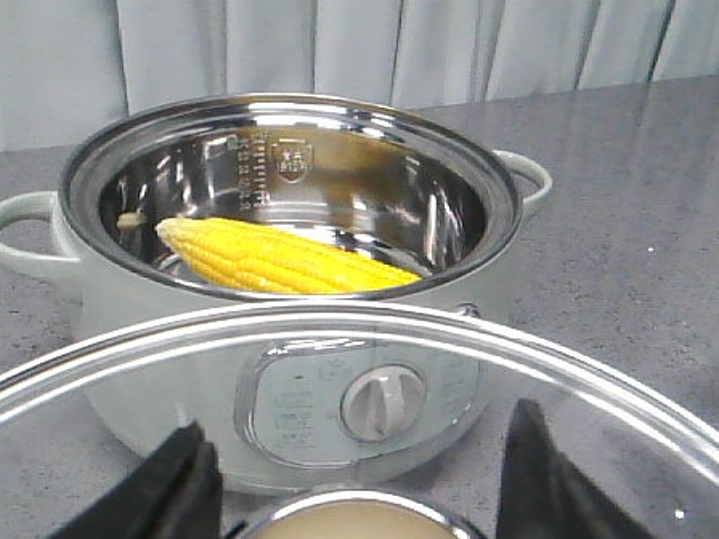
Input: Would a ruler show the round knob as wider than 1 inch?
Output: Yes
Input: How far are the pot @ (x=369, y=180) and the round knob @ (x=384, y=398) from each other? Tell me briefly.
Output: Somewhere around 8.1 inches.
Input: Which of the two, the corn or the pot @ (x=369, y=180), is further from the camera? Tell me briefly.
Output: The pot, by depth.
